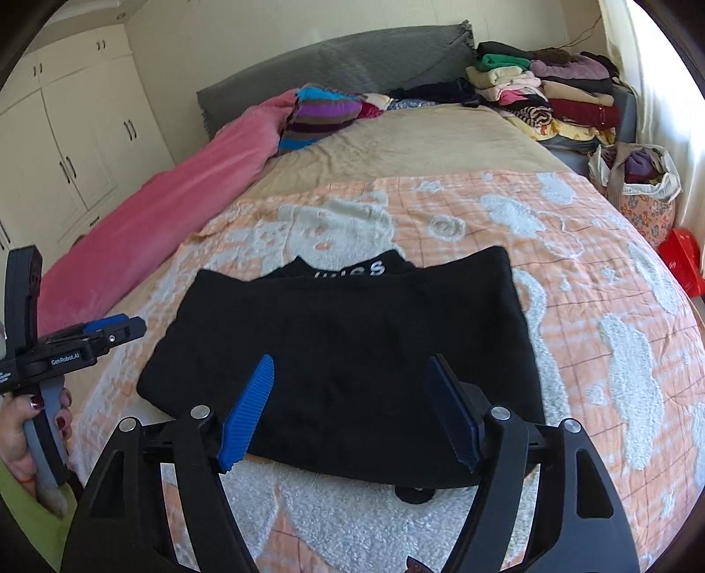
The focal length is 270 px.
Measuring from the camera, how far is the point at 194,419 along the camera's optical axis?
67mm

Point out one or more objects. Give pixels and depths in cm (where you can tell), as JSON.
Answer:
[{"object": "grey headboard", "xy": [353, 57], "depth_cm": 132.9}, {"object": "striped garment", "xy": [322, 115], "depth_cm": 95.2}, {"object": "pink quilt", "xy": [154, 221], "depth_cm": 55.2}, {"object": "cloth bag", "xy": [635, 181]}, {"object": "red box", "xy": [685, 265]}]

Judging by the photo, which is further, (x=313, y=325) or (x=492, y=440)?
(x=313, y=325)

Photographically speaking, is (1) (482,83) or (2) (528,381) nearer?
(2) (528,381)

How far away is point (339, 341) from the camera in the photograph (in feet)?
0.816

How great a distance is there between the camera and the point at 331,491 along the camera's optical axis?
17.0 cm

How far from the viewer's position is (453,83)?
121.5cm

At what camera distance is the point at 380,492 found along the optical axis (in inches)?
6.42

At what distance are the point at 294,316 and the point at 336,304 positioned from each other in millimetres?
47

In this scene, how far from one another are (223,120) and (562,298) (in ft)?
7.624

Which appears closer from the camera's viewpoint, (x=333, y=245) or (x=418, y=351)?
(x=418, y=351)

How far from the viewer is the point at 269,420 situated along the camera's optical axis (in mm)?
205

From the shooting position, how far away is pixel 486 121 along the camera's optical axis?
2.770 feet

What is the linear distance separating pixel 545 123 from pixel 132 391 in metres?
1.773

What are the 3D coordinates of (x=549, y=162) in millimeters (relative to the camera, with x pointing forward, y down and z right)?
(510, -336, 526)

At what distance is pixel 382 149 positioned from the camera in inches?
29.59

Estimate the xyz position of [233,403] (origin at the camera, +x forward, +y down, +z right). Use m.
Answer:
(0.079, 0.038, -0.039)

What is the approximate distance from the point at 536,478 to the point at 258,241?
0.530m
